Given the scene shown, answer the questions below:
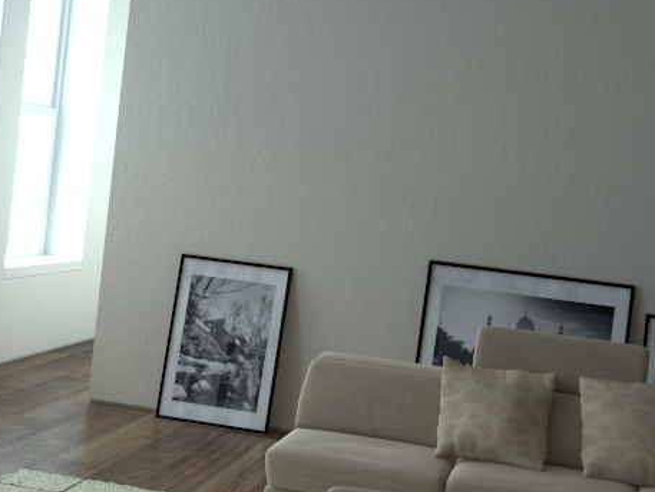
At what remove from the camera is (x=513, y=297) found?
24.1ft

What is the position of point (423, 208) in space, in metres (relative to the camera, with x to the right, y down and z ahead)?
(0.56, -0.22, 7.47)

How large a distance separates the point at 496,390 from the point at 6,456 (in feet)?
8.05

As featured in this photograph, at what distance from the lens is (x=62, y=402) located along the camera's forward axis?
7791 mm

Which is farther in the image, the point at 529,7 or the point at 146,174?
the point at 146,174

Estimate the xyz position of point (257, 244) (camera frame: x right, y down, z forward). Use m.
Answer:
(-0.42, -0.01, 7.68)

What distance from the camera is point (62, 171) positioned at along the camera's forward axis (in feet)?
33.2

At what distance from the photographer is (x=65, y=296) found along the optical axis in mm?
9855

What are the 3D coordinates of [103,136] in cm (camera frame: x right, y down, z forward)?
(-180, -88, 1023)

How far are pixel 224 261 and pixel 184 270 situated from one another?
257 mm

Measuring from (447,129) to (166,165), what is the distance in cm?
174

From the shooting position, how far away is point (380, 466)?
5.35 metres

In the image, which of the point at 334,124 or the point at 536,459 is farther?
the point at 334,124

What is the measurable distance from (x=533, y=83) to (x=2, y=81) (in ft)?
11.5

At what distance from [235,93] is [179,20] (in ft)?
1.88

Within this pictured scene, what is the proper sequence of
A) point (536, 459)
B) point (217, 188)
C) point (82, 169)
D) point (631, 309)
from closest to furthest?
point (536, 459)
point (631, 309)
point (217, 188)
point (82, 169)

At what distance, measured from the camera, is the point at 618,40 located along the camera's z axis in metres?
7.22

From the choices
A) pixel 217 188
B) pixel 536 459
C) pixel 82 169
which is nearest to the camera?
pixel 536 459

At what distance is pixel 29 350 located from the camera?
9.33m

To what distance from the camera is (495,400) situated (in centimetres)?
566

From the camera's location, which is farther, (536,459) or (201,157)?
(201,157)

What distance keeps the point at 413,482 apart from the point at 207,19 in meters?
3.54

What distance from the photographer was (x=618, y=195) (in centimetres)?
725
